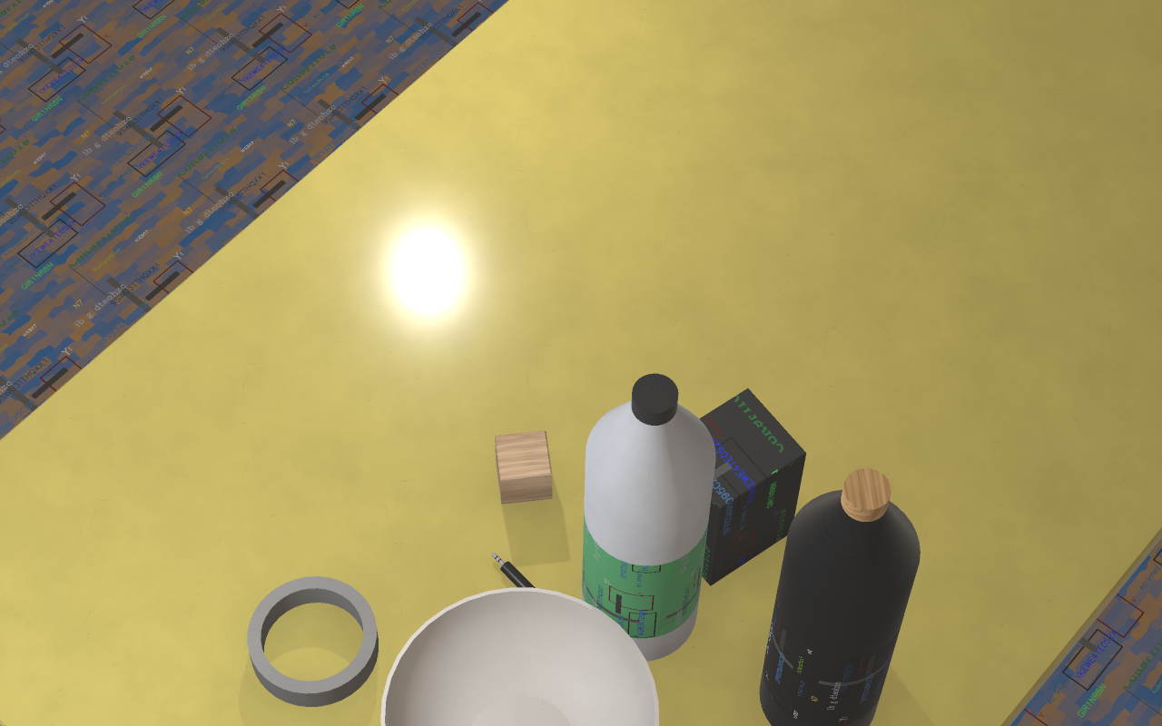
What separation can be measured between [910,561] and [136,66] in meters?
2.02

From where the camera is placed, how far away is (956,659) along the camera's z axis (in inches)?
67.46

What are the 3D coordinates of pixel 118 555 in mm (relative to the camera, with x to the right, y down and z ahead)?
(-355, 148, 1752)

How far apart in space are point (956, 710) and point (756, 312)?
37.8 cm

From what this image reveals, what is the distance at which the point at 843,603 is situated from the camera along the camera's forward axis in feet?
4.84

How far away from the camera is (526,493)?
176.9 centimetres

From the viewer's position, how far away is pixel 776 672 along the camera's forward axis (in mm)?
1616

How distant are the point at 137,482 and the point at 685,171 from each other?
536 mm

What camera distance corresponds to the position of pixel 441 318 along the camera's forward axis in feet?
6.15

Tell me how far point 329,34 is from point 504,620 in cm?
174.8

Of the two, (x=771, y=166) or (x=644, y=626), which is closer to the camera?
(x=644, y=626)

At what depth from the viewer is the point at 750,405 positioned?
1.69m

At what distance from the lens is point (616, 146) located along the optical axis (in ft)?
6.47

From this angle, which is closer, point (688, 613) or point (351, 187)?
point (688, 613)

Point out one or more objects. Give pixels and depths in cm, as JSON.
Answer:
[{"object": "bottle", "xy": [647, 515], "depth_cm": 151.9}, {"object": "box", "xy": [749, 484], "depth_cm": 165.0}]

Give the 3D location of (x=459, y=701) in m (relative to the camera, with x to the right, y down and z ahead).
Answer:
(-0.089, 0.249, 1.682)

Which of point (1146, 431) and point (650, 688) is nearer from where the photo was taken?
point (650, 688)

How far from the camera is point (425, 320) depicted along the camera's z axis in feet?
6.14
